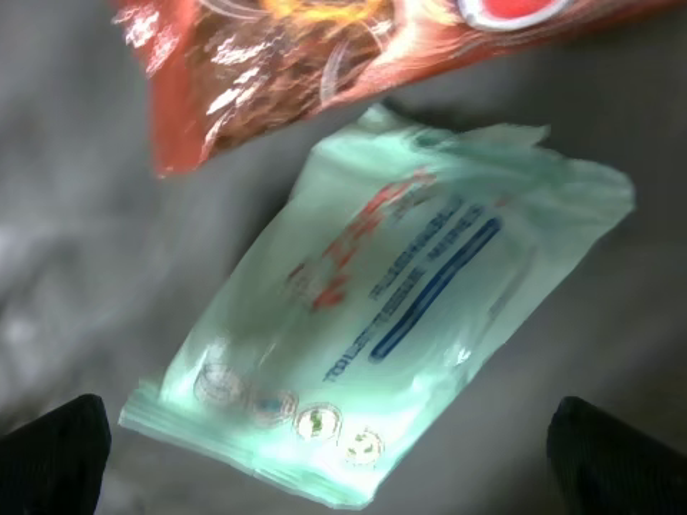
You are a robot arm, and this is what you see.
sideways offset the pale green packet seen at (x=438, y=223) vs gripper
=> I'd say 2.9 cm to the right.
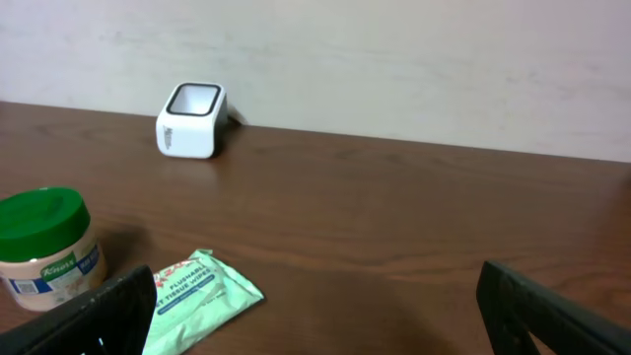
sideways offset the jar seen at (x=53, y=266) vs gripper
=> I'd say 19.2 cm to the left.
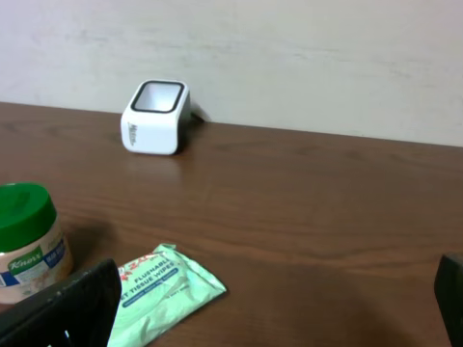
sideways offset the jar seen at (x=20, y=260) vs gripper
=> I'd say 19.3 cm to the left.
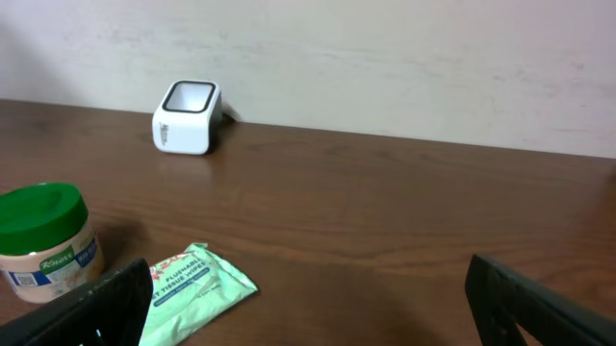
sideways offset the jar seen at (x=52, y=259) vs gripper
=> I'd say 19.2 cm to the left.
